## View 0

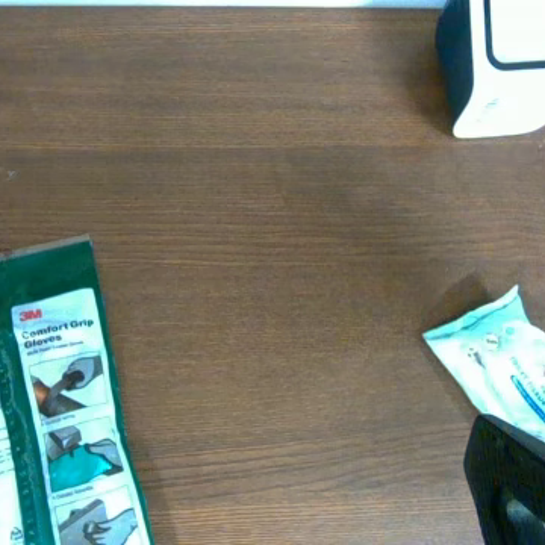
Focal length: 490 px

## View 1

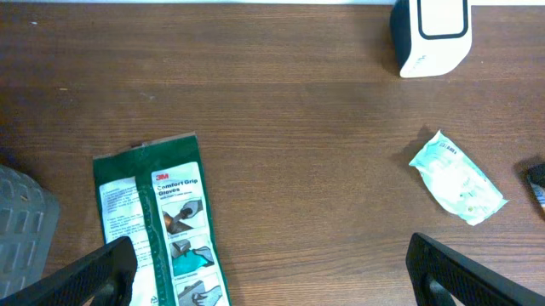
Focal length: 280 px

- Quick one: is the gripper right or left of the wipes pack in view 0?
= left
